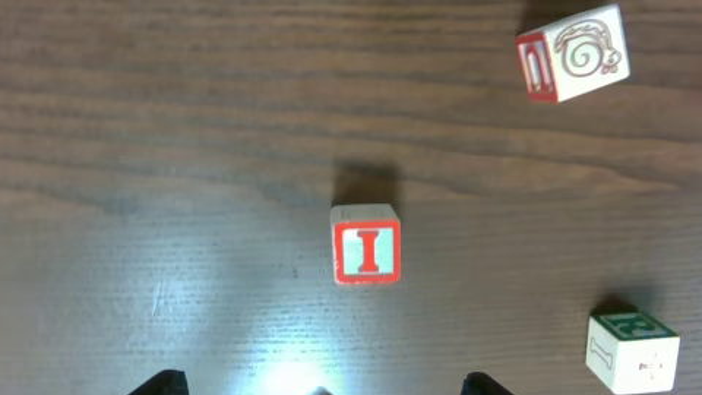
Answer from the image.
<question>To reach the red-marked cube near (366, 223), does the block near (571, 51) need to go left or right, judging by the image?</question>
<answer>left</answer>
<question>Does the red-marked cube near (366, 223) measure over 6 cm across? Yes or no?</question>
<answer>no</answer>
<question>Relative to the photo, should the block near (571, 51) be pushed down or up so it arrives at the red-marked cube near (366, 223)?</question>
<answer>down</answer>
